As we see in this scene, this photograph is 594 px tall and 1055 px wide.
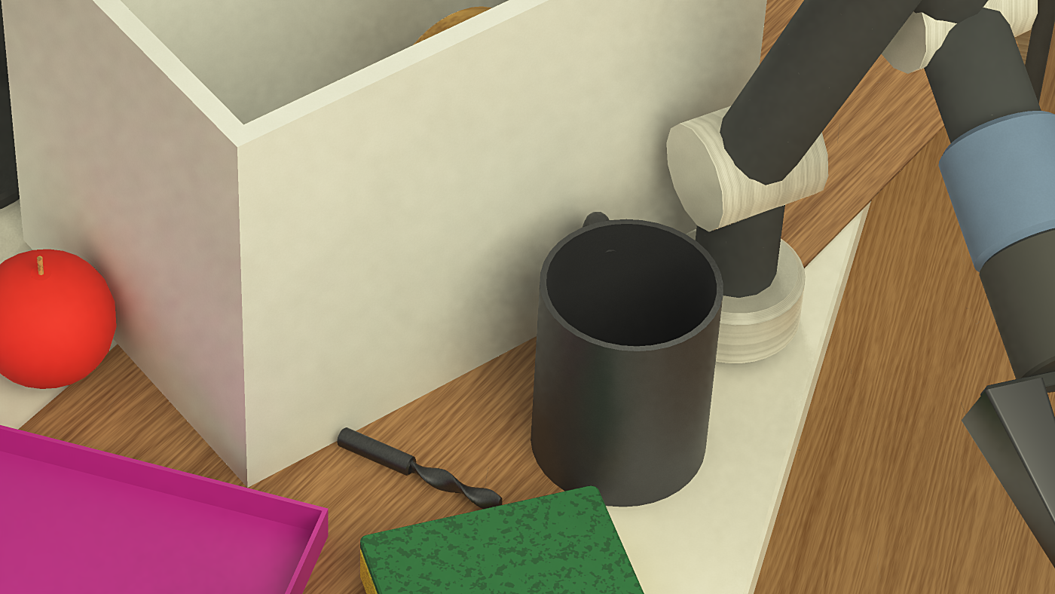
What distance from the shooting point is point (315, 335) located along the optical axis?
160.1 centimetres

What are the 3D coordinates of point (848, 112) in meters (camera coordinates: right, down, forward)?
(0.168, -0.097, 1.837)

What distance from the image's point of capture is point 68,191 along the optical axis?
5.477ft

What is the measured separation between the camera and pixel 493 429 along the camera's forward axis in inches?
65.85

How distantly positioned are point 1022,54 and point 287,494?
1381 millimetres

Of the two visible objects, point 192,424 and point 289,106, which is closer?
point 289,106

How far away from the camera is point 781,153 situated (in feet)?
5.240

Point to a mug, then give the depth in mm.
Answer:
(622, 392), 1585 mm

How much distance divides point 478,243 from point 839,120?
10.93 inches

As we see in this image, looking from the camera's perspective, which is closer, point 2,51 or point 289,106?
point 289,106

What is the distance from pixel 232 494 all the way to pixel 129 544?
0.052 m

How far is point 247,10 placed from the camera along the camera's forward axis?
1.733m

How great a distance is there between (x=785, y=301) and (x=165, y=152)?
32.5 centimetres

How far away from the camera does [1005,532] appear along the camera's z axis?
8.358ft

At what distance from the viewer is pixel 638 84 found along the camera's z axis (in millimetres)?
1640

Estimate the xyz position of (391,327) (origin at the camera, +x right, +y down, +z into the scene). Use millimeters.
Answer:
(-64, 14, 1635)

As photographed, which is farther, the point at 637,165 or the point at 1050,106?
the point at 1050,106

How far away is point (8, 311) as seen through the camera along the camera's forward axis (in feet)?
5.377
